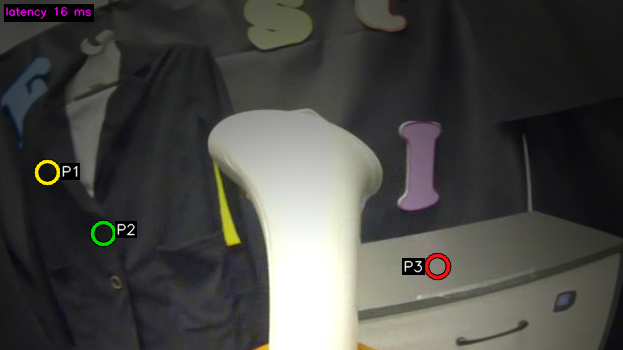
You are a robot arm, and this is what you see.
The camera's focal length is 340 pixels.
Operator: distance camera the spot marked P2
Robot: The camera's distance to the spot marked P2 comes out to 44.4 cm.
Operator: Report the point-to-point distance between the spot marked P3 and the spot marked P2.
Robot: A string stretched from the spot marked P3 to the spot marked P2 would measure 52.5 cm.
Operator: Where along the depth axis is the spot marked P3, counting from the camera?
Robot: In this image, the depth of the spot marked P3 is roughly 48.0 cm.
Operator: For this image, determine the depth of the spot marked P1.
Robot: The camera depth at the spot marked P1 is 45.1 cm.
